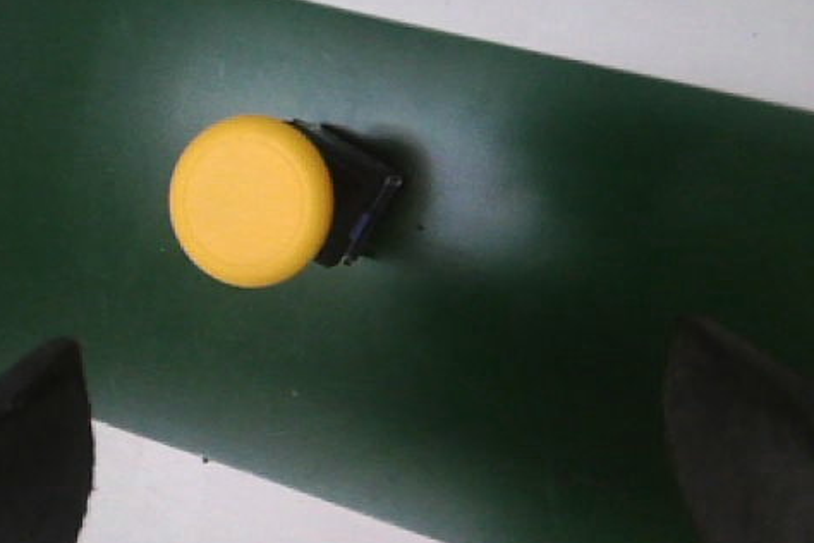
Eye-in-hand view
### how far the yellow button from gripper fingers
Measure in centimeters. Number only.
7.8

